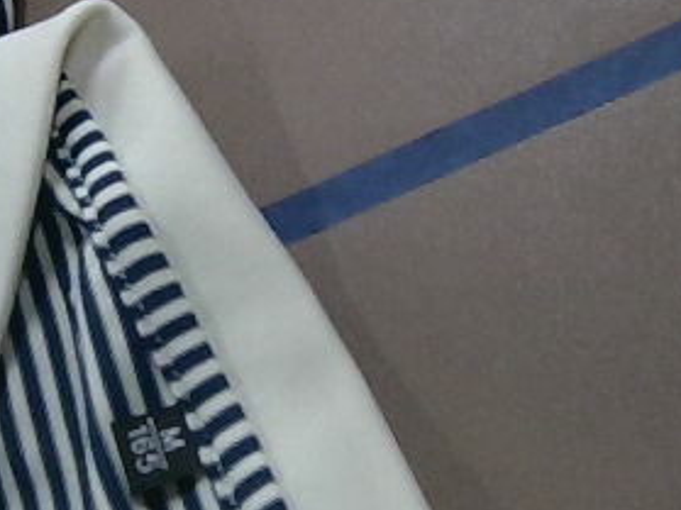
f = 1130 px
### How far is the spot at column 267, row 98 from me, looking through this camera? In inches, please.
Its depth is about 9.3 inches.

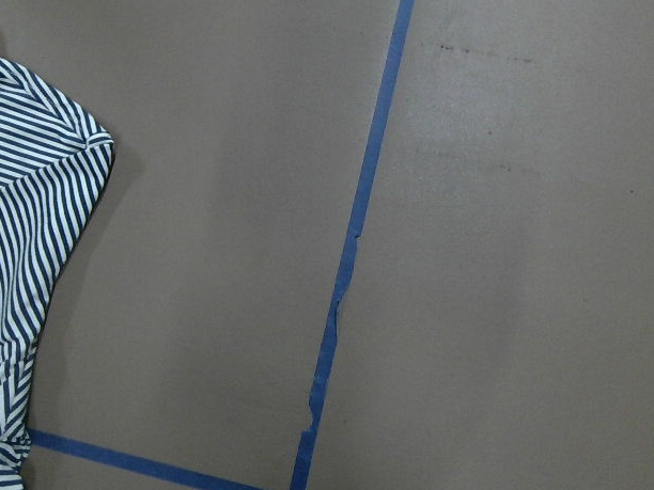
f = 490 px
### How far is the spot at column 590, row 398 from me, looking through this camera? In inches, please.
Its depth is about 12.3 inches.

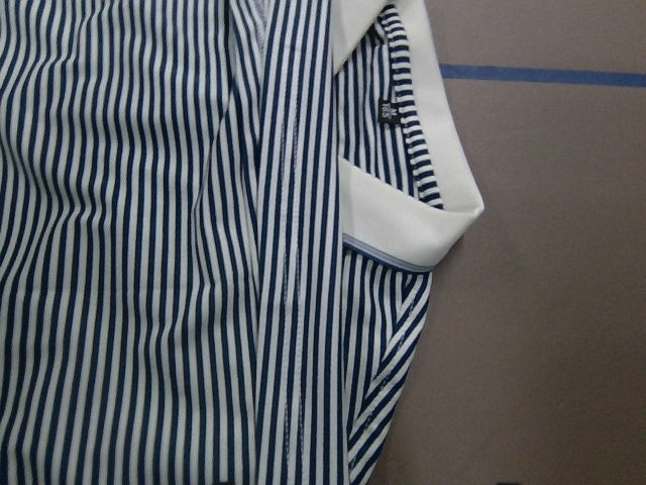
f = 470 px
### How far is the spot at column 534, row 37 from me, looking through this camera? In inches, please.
Its depth is about 11.7 inches.

